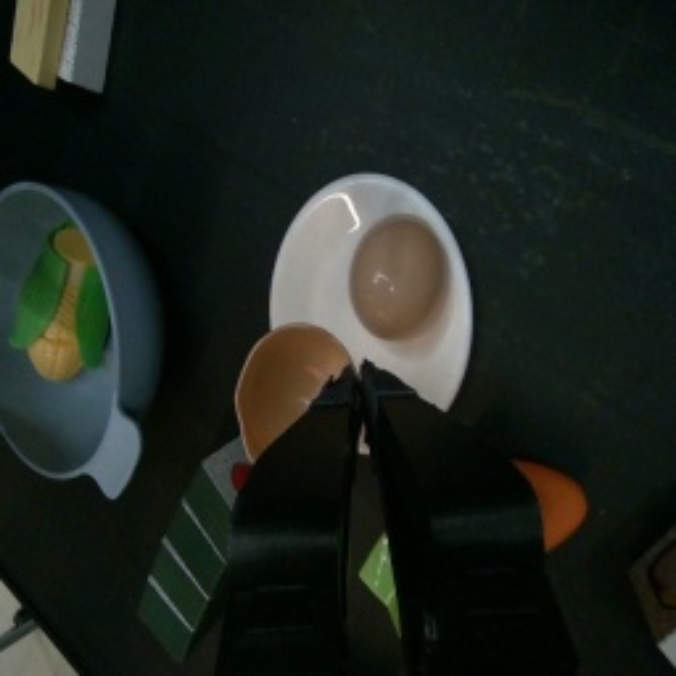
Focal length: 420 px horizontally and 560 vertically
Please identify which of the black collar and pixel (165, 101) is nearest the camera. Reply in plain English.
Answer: I'd need a view that shows the black collar, and this one doesn't.
Is pixel (101, 35) nearer the camera than pixel (407, 72) is?
Answer: No.
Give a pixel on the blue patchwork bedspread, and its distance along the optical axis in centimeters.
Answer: I don't see a blue patchwork bedspread.
Where in the image do you see a plate, and how far from the camera (in centimeters)?
Answer: (437, 344), 18.6 cm
